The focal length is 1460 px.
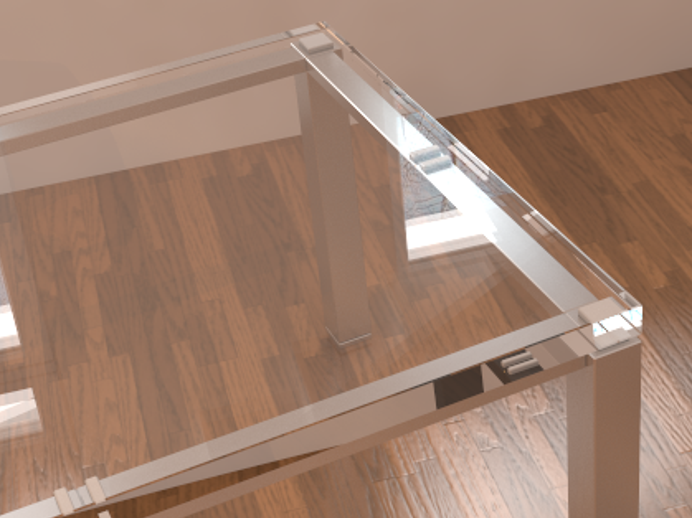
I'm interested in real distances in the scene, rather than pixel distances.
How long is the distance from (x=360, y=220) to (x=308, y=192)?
0.12 m

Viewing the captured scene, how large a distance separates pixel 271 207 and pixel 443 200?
265mm

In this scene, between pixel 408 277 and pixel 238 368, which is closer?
pixel 238 368

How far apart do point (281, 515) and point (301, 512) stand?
0.04 m

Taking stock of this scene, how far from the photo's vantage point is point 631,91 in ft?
13.2

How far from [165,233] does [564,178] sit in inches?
66.1

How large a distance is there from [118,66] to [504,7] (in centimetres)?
103

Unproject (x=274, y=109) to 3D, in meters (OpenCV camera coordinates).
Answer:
(-0.12, -0.26, 2.53)

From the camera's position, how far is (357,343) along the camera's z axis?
195 centimetres

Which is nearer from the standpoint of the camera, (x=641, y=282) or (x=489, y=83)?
(x=641, y=282)

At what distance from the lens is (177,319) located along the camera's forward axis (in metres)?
2.04

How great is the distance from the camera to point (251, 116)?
2.51 meters

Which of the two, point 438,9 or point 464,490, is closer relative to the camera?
point 464,490

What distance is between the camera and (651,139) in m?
3.80

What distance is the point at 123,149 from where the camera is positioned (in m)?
2.46

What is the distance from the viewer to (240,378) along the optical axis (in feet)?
6.28

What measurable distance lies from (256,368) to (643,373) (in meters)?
1.31

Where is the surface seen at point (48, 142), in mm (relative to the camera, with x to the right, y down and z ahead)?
(-506, -199, 2503)

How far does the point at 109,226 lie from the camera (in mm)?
2256

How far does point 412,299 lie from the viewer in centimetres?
202

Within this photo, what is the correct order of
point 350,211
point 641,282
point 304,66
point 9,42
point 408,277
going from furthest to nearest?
point 9,42 > point 641,282 > point 304,66 > point 350,211 > point 408,277

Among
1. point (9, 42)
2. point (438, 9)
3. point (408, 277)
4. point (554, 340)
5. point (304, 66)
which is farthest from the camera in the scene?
point (438, 9)

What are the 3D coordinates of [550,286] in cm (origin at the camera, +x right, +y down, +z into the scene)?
(28, 4, 202)
